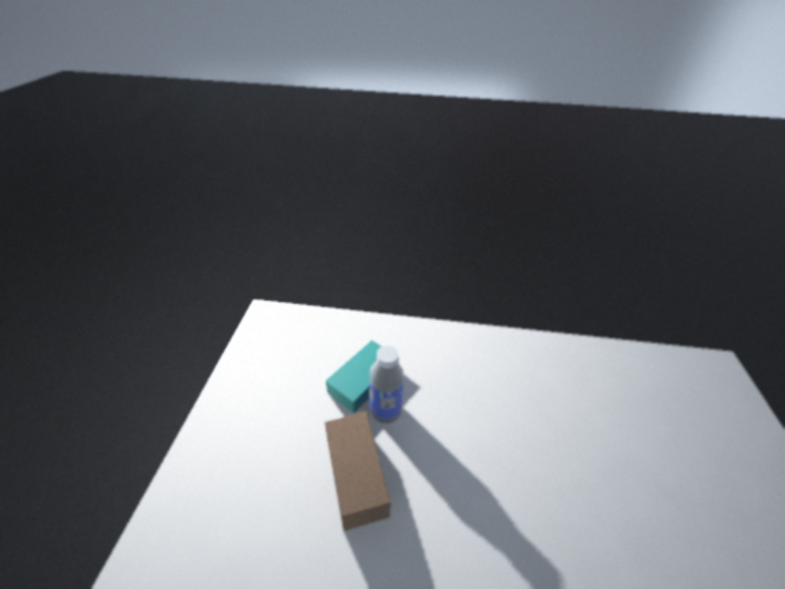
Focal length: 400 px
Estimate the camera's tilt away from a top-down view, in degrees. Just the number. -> 48
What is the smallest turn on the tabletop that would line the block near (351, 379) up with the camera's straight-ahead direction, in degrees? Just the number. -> 37
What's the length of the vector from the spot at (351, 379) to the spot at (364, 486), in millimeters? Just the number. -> 179
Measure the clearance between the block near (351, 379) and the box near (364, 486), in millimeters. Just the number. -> 31
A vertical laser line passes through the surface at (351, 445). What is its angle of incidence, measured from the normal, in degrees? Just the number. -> 0
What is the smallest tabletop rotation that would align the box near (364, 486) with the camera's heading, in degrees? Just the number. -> 18
